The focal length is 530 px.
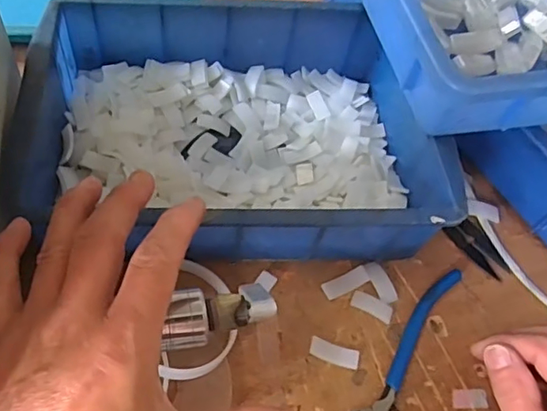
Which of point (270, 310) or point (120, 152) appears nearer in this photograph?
point (270, 310)

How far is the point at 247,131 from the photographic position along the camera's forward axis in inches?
17.54

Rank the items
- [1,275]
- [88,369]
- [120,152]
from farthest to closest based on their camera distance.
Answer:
1. [120,152]
2. [1,275]
3. [88,369]

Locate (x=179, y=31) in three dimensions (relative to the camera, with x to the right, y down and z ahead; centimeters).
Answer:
(-7.8, -14.6, 43.3)

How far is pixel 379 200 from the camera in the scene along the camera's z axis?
404 mm

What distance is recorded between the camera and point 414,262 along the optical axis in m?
0.42

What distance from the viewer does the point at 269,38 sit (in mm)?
454

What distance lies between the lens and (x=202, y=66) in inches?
17.98

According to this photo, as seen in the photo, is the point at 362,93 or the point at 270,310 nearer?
the point at 270,310

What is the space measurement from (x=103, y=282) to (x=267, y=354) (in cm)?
18.3

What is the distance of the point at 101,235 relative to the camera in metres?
0.22

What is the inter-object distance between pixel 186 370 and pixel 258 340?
0.06 m

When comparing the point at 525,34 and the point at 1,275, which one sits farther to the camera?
the point at 525,34

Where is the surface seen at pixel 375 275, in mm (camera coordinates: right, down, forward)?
(74, 51, 407)

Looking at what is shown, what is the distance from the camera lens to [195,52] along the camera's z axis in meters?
0.46

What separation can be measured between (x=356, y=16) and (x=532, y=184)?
19.0 cm

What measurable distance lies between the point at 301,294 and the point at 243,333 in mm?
52

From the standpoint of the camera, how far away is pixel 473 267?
16.89 inches

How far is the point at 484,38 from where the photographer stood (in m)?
0.41

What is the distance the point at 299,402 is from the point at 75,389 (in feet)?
0.66

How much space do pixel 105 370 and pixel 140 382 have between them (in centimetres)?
1.4

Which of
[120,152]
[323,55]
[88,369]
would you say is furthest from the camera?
[323,55]

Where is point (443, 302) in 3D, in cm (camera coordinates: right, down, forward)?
(12.3, 7.0, 41.0)
